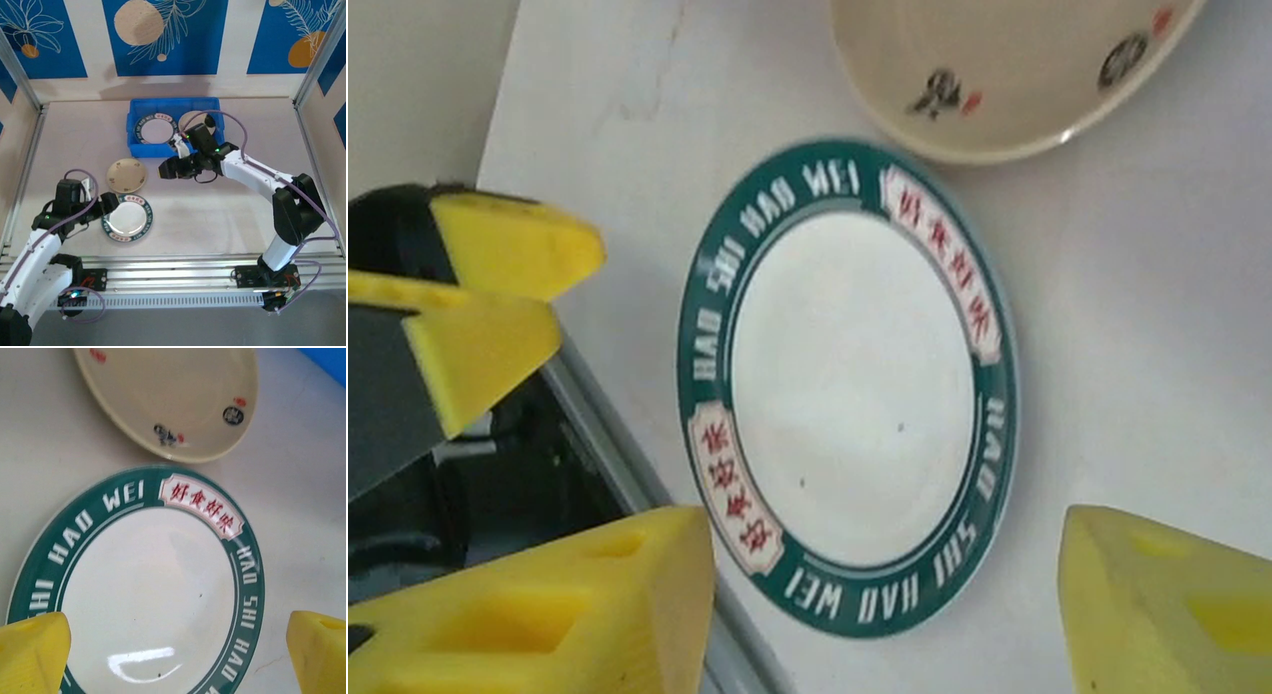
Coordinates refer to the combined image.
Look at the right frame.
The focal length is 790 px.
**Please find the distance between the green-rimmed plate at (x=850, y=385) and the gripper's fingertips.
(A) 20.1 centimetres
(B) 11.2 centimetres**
A

